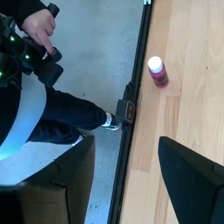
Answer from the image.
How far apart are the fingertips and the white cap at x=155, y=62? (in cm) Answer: 32.0
